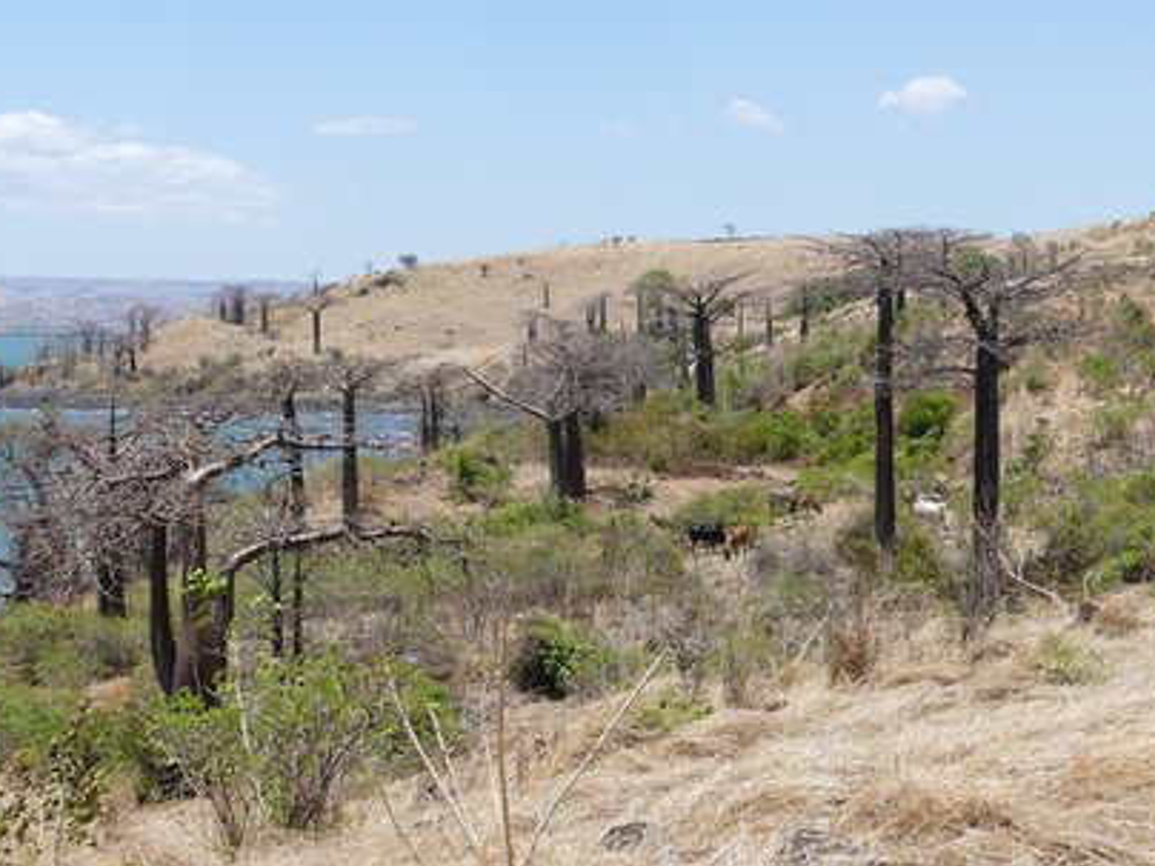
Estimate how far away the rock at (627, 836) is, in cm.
627.7
